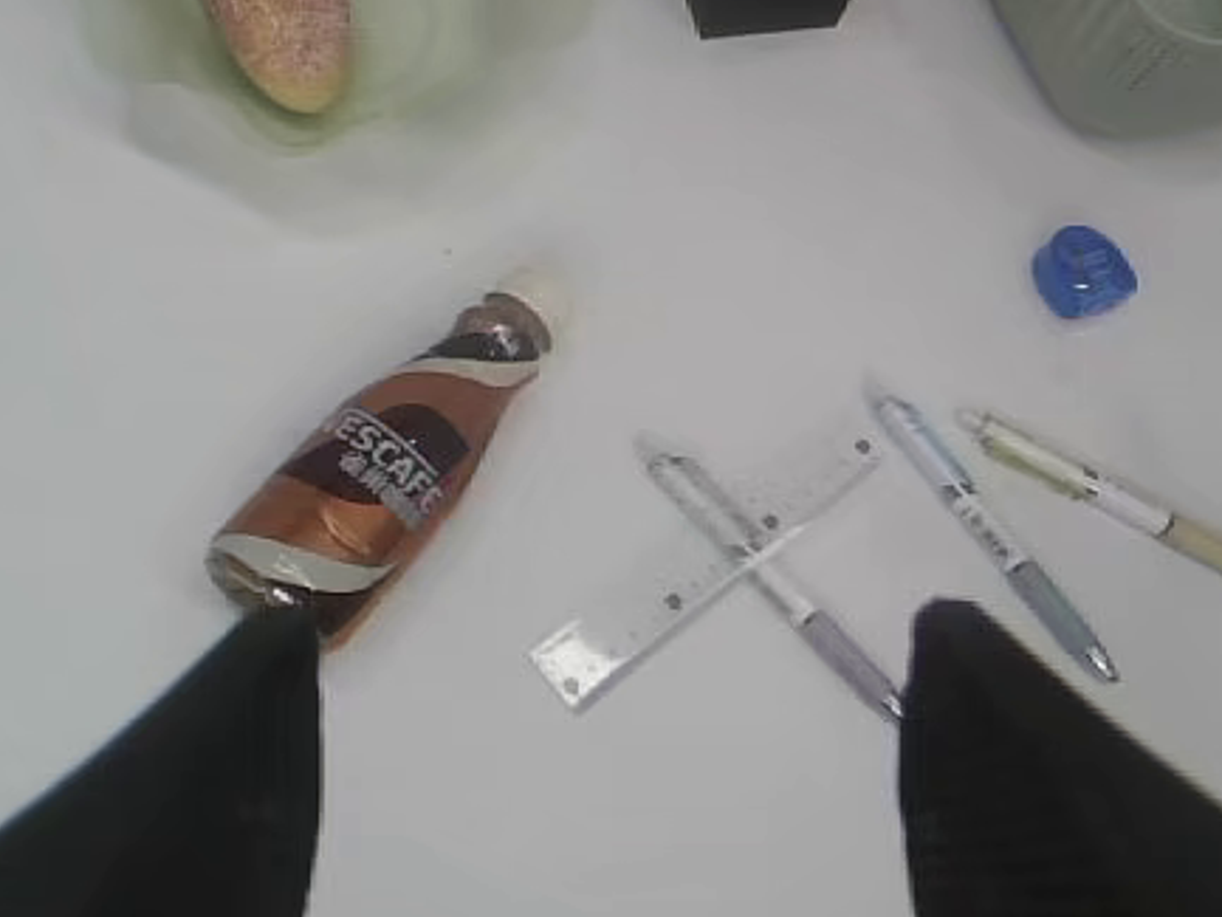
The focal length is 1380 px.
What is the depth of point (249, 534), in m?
0.458
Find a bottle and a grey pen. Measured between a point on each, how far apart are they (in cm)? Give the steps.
Bottle: pixel (351, 509), depth ≈ 46.3 cm
Grey pen: pixel (898, 413), depth ≈ 57.4 cm
Difference in the image plane ≈ 20.9 cm
Depth difference = 57.4 − 46.3 = 11.1 cm
Straight-line distance = √(difference in the image plane² + depth difference²) = √(20.9² + 11.1²) = 23.7 cm
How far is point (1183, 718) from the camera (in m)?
0.544
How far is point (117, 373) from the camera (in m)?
0.530
